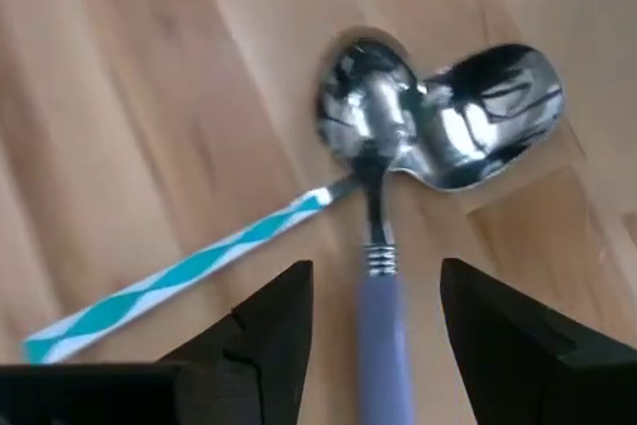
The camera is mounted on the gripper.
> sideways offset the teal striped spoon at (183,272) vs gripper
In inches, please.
It's 2.3 in left.
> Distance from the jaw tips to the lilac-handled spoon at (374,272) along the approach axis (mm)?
Still 15 mm.
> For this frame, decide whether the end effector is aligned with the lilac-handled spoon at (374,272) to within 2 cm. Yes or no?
Yes.
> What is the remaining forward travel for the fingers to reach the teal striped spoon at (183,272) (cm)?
About 1.2 cm along the axis.
